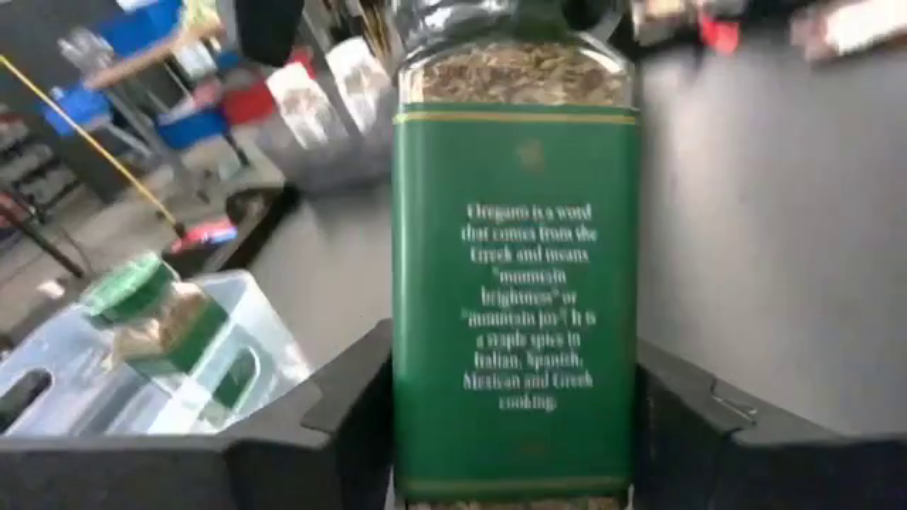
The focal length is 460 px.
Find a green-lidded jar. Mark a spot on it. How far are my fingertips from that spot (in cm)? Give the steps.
Where the fingertips would meet: pixel (500, 339), depth ≈ 11.0 cm
Green-lidded jar: pixel (517, 135), depth ≈ 7.3 cm
Ahead = object depth - fingertip depth = 7.3 - 11.0 = -3.7 cm
Right of the fingertips ≈ 0.0 cm
Down from the fingertips ≈ -3.9 cm
Straight-line distance = √(ahead² + right² + down²) = √((-3.7)² + 0.0² + (-3.9)²) = 5.4 cm
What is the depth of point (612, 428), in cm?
7.7
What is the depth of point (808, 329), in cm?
19.5
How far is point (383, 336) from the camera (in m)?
0.09
